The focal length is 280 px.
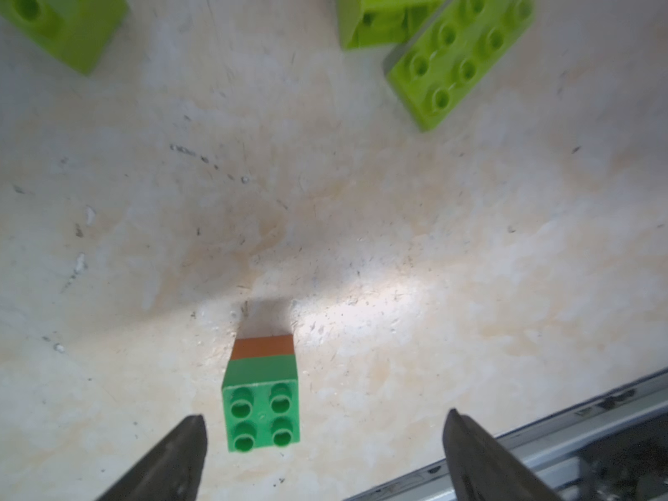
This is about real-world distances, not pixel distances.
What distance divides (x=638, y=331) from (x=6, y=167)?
359 mm

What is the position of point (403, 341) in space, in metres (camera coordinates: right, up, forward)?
(0.040, -0.050, 0.163)

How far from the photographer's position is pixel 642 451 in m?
0.211

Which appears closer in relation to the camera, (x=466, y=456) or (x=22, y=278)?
(x=466, y=456)

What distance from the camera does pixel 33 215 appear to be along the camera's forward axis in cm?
11.2

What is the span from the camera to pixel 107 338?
0.128 m

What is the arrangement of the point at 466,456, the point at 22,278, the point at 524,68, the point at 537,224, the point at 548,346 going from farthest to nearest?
the point at 548,346, the point at 537,224, the point at 524,68, the point at 22,278, the point at 466,456

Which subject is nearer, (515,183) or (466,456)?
(466,456)

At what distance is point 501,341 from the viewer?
0.177 metres

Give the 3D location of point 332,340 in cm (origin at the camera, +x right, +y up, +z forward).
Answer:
(-0.1, -4.7, 15.3)

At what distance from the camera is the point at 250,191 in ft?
0.420

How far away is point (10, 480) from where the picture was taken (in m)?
0.131

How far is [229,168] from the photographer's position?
0.407 feet

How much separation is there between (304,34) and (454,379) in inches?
7.48

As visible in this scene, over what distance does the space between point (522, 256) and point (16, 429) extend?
28.0 cm

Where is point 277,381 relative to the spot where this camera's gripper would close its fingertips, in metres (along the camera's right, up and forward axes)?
(-0.018, 0.005, 0.018)

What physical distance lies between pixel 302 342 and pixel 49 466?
0.481ft

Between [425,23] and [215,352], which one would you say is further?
[215,352]

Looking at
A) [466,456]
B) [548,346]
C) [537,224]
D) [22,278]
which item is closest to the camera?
[466,456]

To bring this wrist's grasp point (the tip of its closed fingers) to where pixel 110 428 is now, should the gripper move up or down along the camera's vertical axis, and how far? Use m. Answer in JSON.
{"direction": "down", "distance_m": 0.033}

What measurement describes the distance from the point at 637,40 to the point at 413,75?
0.407 feet

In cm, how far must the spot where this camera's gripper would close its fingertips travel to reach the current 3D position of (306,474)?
11.0

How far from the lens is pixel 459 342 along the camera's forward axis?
0.171 m

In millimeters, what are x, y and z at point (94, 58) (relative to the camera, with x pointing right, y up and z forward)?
(-91, 68, 105)

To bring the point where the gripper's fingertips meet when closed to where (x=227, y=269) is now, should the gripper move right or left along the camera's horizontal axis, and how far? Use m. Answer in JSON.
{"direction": "left", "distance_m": 0.047}

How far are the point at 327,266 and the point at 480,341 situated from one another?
0.106 m

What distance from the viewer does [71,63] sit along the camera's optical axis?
3.85 inches
